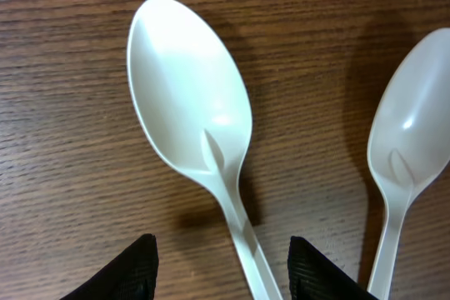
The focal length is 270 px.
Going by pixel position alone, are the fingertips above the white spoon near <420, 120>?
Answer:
no
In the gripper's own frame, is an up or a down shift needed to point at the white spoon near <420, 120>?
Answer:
up
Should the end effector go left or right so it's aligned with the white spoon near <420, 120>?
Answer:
right
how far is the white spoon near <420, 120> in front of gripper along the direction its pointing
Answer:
2.5 centimetres
